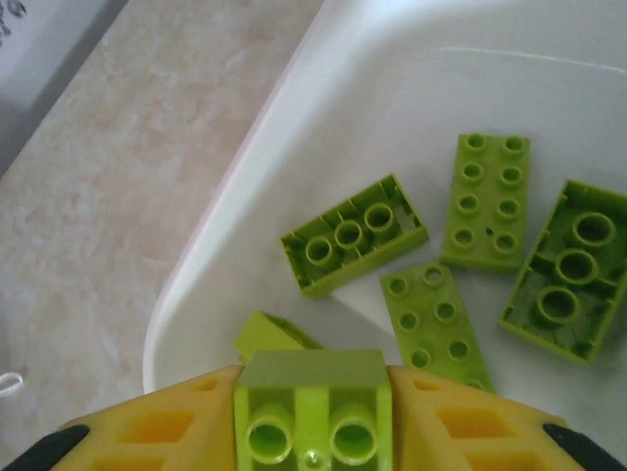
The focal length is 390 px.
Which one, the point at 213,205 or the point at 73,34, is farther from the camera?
the point at 73,34

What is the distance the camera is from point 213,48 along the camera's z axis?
297 mm

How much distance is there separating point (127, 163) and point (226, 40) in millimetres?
121

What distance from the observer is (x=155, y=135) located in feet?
0.95

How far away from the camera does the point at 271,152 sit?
177 millimetres

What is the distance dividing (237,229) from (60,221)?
0.678 feet

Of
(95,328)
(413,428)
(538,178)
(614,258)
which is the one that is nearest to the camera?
(413,428)

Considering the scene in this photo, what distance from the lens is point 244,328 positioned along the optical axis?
17.4 cm

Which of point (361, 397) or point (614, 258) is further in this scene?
point (614, 258)

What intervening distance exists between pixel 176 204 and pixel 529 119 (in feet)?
0.70

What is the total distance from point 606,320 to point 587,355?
0.046 feet

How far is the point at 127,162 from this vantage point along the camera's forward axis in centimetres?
29.2

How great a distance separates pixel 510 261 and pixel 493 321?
2.9cm

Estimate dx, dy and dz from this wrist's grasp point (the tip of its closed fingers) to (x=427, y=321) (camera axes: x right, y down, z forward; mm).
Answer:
(48, 0, 72)

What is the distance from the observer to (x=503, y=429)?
0.07m

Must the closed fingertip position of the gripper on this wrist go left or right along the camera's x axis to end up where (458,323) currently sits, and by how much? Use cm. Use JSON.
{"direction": "right", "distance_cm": 6.0}

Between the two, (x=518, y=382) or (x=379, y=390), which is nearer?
(x=379, y=390)

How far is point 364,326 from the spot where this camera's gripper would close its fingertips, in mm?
95

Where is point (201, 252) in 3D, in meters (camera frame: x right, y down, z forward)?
(-0.047, 0.005, 0.161)

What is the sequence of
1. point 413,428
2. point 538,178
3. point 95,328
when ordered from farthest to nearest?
point 95,328 → point 538,178 → point 413,428

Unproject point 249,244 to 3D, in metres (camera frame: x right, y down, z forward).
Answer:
(-0.031, 0.003, 0.189)

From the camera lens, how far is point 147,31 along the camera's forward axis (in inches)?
13.33

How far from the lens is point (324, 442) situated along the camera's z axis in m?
0.07

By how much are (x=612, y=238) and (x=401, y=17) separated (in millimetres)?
142

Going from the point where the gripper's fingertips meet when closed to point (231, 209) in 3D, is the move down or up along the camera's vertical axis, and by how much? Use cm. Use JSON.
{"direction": "up", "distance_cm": 4.8}

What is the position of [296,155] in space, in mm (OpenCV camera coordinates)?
(-9, -42, 193)

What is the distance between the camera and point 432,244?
7.27 inches
